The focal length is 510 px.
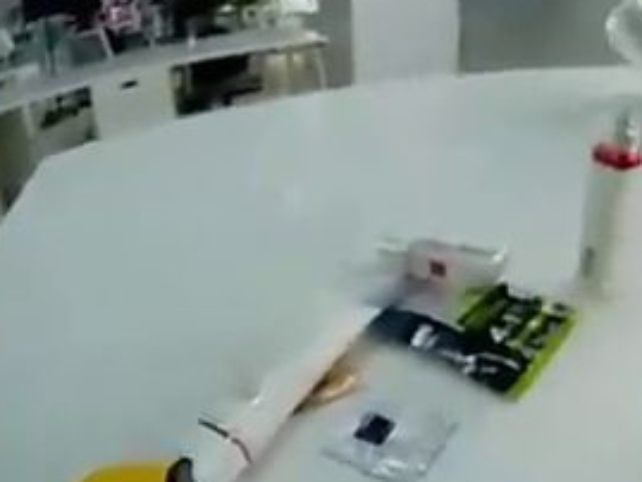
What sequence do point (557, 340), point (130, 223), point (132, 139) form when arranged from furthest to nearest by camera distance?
point (132, 139), point (130, 223), point (557, 340)

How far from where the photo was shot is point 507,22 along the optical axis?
299.0 centimetres

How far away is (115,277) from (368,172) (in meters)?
0.364

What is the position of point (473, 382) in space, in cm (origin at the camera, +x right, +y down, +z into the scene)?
(10.4, 9.9, 33.0)

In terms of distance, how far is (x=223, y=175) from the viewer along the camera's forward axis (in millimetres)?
749

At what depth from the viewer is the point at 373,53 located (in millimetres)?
2752

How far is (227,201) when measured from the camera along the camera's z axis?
0.660m

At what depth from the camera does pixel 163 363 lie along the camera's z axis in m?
0.391

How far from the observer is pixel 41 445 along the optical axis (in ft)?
1.049

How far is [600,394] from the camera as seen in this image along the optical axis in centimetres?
29.7

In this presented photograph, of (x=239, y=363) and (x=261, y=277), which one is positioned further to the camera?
(x=261, y=277)

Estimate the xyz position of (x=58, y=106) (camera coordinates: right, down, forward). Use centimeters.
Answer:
(-234.1, -112.9, 385.7)

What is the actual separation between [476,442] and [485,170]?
459 millimetres

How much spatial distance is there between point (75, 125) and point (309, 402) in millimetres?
4155

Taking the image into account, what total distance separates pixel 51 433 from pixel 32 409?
0.041 metres

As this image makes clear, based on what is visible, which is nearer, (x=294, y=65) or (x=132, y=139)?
(x=132, y=139)

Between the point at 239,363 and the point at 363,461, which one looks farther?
the point at 239,363

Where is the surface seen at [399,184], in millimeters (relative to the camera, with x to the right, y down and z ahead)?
(101, -72, 643)

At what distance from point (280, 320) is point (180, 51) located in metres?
2.517

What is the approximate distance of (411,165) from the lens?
700 mm

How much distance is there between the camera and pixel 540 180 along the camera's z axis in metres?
0.620

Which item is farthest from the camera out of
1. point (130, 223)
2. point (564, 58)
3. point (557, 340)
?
point (564, 58)

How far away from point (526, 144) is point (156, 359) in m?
0.636
